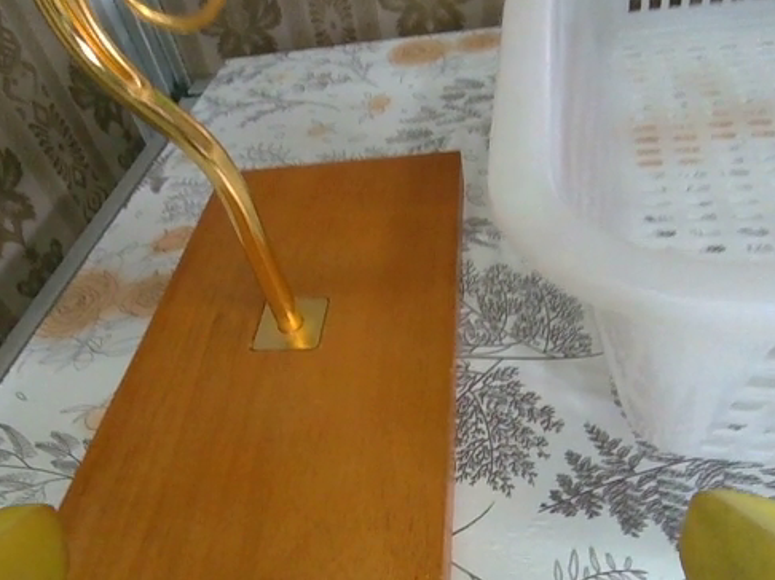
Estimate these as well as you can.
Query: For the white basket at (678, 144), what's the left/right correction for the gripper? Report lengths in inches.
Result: right by 5.5 inches
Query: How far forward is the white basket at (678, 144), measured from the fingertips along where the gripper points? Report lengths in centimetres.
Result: 21.0 centimetres
